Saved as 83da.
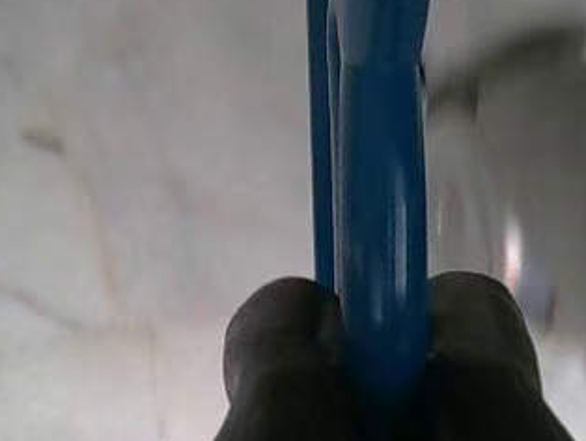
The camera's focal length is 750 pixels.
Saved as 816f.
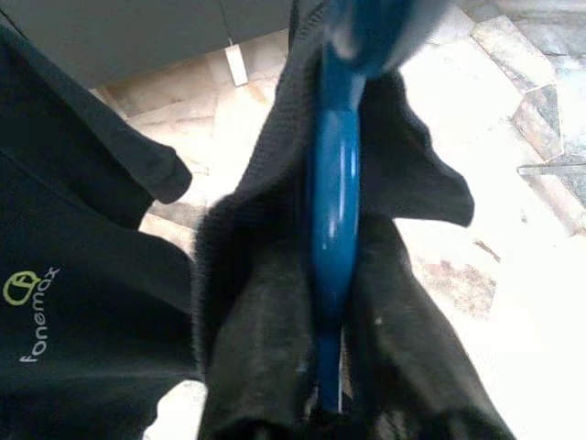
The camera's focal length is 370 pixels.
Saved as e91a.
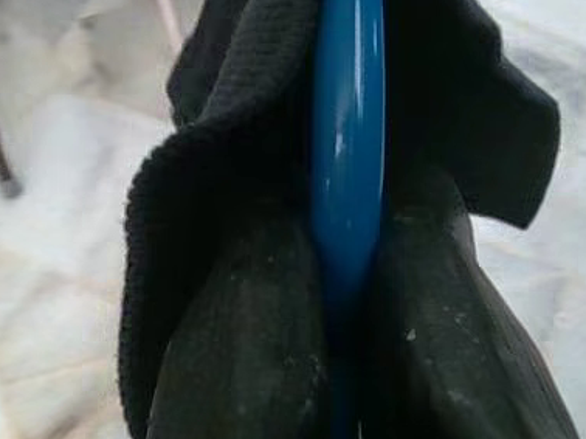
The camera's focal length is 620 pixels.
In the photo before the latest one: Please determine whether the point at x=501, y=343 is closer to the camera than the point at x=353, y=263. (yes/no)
no
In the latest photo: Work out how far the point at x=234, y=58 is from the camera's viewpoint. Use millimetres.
81
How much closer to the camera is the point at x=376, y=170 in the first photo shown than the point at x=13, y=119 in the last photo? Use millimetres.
933
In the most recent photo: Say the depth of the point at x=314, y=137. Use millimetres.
75
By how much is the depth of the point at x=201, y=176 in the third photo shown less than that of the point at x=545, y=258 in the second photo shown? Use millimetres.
698
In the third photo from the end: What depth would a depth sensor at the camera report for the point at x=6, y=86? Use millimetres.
568
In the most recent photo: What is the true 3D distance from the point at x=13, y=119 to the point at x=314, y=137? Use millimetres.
1054
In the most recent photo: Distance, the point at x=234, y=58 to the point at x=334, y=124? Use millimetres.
18
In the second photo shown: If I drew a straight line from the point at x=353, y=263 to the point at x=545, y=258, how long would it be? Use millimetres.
881
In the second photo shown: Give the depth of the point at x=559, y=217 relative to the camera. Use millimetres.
804
